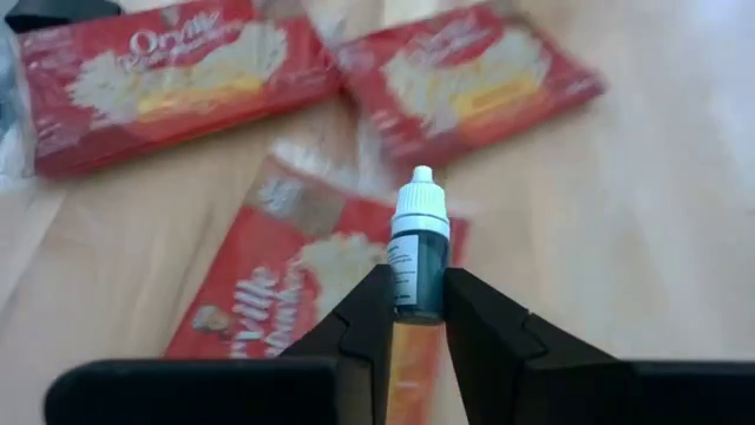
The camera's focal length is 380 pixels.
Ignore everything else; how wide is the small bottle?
About 1.7 centimetres.
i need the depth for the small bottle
About 10.5 centimetres.
